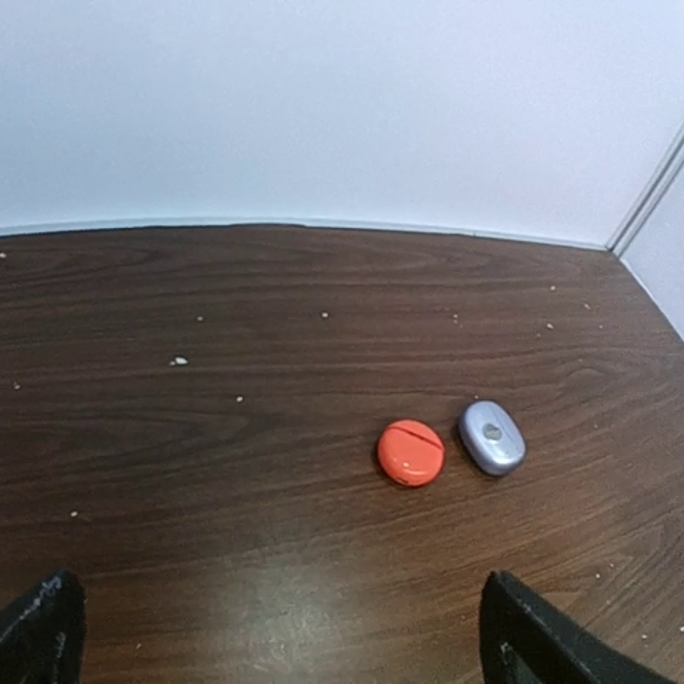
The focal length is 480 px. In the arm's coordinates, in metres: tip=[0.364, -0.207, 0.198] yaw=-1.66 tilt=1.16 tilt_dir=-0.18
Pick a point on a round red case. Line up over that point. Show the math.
Round red case: pixel (411, 451)
Where the gripper would land: (215, 666)
Gap right in the image ≈ 0.126 m
Gap up in the image ≈ 0.145 m
Image right, in the arm's axes = (cos(yaw), sin(yaw)) = (cos(-1.66), sin(-1.66)) = (-0.089, -0.996)
Image up, in the arm's axes = (-sin(yaw), cos(yaw)) = (0.996, -0.089)
Move = gap right × image right + gap up × image up = 0.126 × (-0.089, -0.996) + 0.145 × (0.996, -0.089) = (0.133, -0.138) m
Goal = tip + move = (0.364, -0.207) + (0.133, -0.138) = (0.497, -0.345) m
Distance to move = √(0.133² + (-0.138)²) = 0.192 m
Lined up before the move (within 0.02 m)? 0.192 ≥ 0.02, so no
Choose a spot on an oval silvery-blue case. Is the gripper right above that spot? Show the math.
Oval silvery-blue case: pixel (492, 438)
Where the gripper would land: (215, 666)
Gap right in the image ≈ 0.196 m
Gap up in the image ≈ 0.158 m
Image right, in the arm's axes = (cos(yaw), sin(yaw)) = (cos(-1.66), sin(-1.66)) = (-0.089, -0.996)
Image up, in the arm's axes = (-sin(yaw), cos(yaw)) = (0.996, -0.089)
Move = gap right × image right + gap up × image up = 0.196 × (-0.089, -0.996) + 0.158 × (0.996, -0.089) = (0.140, -0.209) m
Goal = tip + move = (0.364, -0.207) + (0.140, -0.209) = (0.504, -0.416) m
Distance to move = √(0.140² + (-0.209)²) = 0.252 m
Lined up (within 0.02 m)? 0.252 ≥ 0.02, so no
